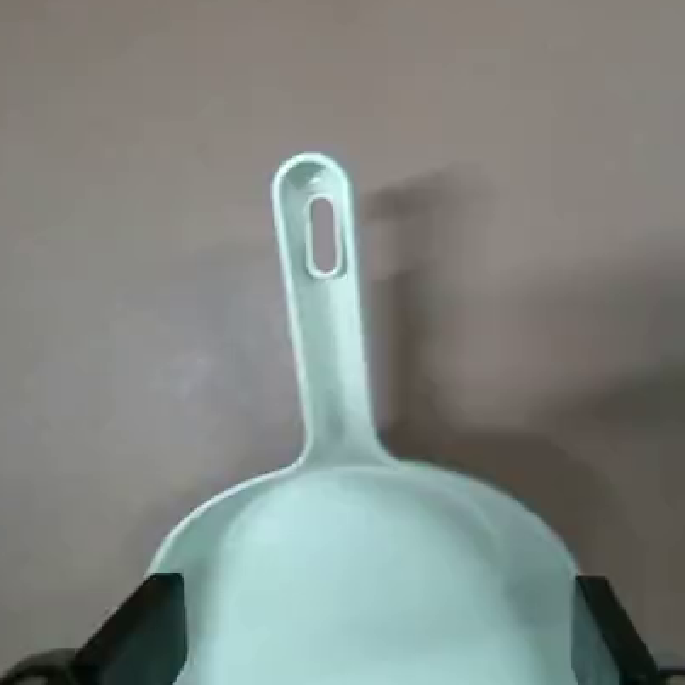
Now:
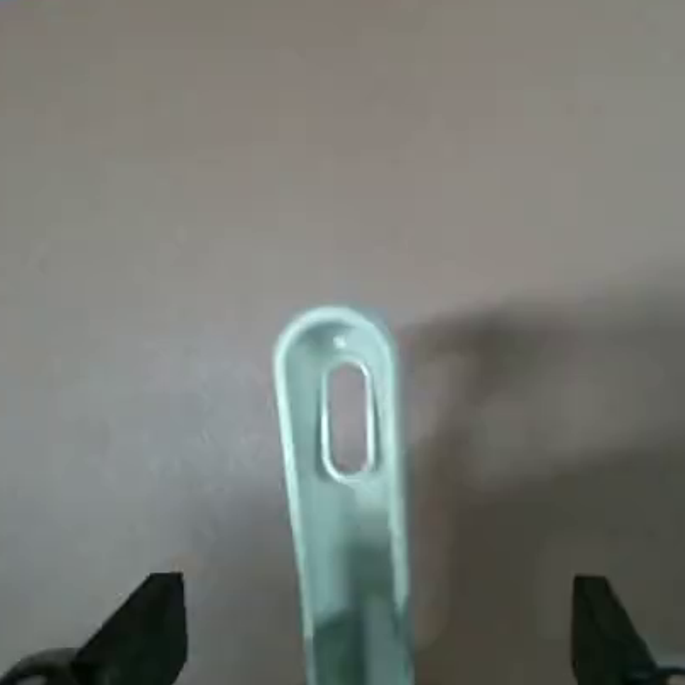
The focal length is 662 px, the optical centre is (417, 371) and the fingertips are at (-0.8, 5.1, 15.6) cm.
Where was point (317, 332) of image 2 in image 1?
[300, 171]
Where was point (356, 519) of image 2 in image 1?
[328, 307]
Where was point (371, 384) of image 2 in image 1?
[336, 211]
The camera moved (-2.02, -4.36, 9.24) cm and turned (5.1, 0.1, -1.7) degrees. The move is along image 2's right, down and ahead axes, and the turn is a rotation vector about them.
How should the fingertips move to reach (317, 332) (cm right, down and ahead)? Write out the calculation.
Match in image 1: (300, 171)
Lens distortion: small
Corrected for the turn = (300, 171) rotated by (-5.1, -0.1, 1.7) degrees = (306, 230)
Parallax in y = 230 − 332 = -102 px
Pixels from centre = 230 − 371 = -141 px
Depth = (focal length × move down − pixels from centre × move ahead) / parallax = (662 × (-4.36) − (-141) × 9.24) / (-102) = (-2886.32 − (-1302.84)) / (-102) = -1583.48 / (-102) = 15.5 cm
Right of the camera = (x − centre x) × depth / focal length = (317 − 417) × 15.5 / 662 = -2.3 cm
Down from the camera = (y − centre y) × depth / focal length = (332 − 371) × 15.5 / 662 = -0.9 cm
From the fingertips = (right, down, depth) − fingertips = (-2.3, -0.9, 15.5) − (-0.8, 5.1, 15.6) = (-1.5, -6.0, -0.1) cm
Between the fingers? no
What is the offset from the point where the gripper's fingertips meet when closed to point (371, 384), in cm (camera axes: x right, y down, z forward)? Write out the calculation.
Match in image 1: (336, 211)
Lens distortion: small
Corrected for the turn = (336, 211) rotated by (-5.1, -0.1, 1.7) degrees = (340, 270)
Parallax in y = 270 − 384 = -114 px
Pixels from centre = 270 − 371 = -101 px
Depth = (focal length × move down − pixels from centre × move ahead) / parallax = (662 × (-4.36) − (-101) × 9.24) / (-114) = (-2886.32 − (-933.24)) / (-114) = -1953.08 / (-114) = 17.1 cm
Right of the camera = (x − centre x) × depth / focal length = (371 − 417) × 17.1 / 662 = -1.2 cm
Down from the camera = (y − centre y) × depth / focal length = (384 − 371) × 17.1 / 662 = 0.3 cm
From the fingertips = (right, down, depth) − fingertips = (-1.2, 0.3, 17.1) − (-0.8, 5.1, 15.6) = (-0.4, -4.8, 1.5) cm
Between the fingers? no
